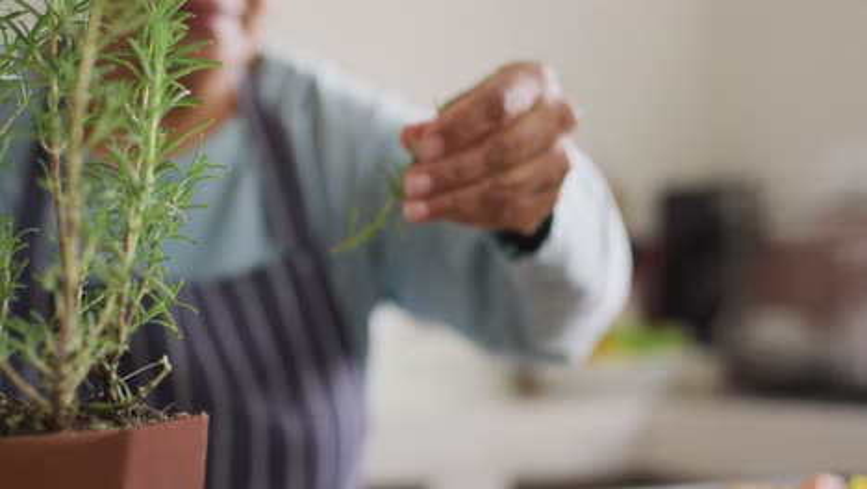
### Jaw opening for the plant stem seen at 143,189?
roughly 0.006 m

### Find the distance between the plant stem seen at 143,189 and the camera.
roughly 0.815 m

